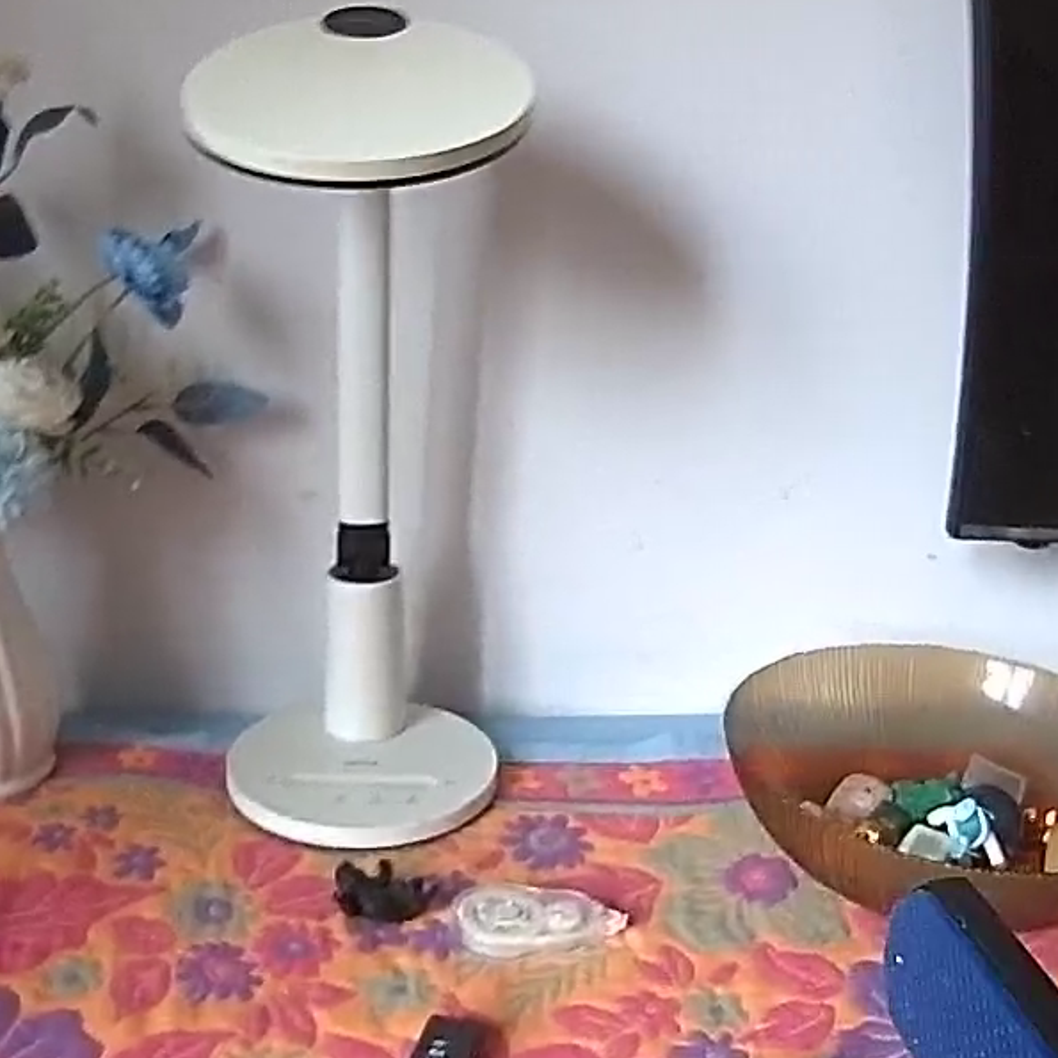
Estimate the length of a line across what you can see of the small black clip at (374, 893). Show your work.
Real size ≈ 5.4 cm
Edges: (333, 893), (447, 893)
Size in the image = 447 - 333 = 114 px
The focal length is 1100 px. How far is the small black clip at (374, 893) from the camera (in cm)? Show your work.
Depth = focal length * real size / size in the image = 1100 * 5.4 / 114 = 52.1 cm
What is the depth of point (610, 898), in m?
0.52
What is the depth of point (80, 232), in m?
0.65
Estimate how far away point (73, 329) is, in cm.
62.3
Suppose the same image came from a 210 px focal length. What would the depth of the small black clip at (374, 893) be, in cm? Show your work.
Depth = focal length * real size / size in the image = 210 * 5.4 / 114 = 9.9 cm
